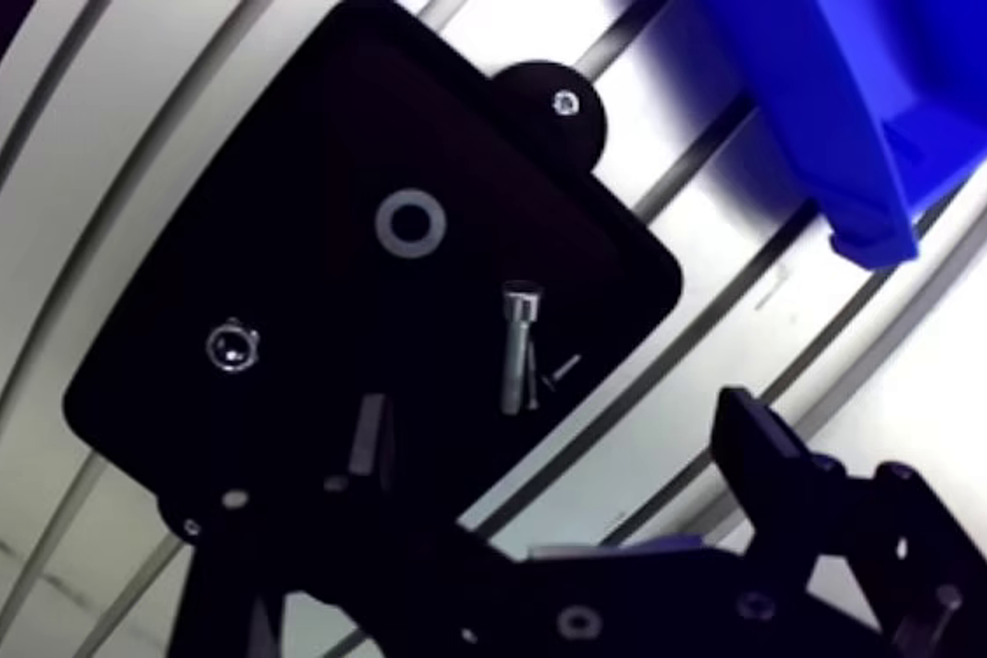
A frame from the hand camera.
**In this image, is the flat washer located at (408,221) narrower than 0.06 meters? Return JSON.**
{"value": true}

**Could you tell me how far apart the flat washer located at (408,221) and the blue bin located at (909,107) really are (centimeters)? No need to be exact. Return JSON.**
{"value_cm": 21}

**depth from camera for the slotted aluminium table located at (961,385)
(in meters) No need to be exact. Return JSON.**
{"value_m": 0.25}

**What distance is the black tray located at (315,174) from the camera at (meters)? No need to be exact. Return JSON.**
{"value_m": 0.21}

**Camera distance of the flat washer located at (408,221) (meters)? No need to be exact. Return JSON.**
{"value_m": 0.22}

